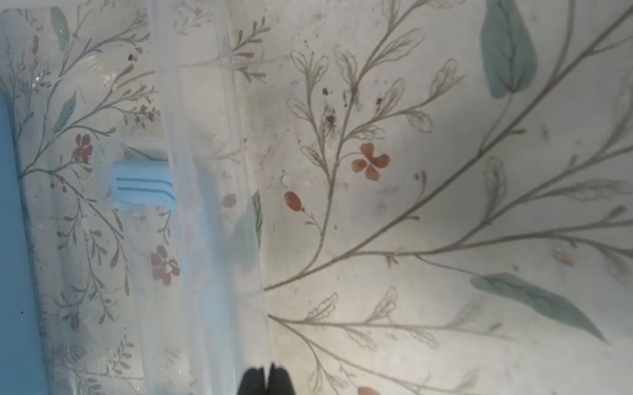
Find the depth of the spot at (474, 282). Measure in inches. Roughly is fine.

About 5 in

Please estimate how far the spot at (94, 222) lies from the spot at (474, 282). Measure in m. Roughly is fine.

About 0.18 m

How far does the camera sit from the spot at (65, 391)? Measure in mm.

About 215 mm

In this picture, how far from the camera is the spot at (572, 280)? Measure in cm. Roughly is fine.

About 12 cm

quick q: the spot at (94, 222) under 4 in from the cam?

No

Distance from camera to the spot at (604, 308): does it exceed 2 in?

Yes

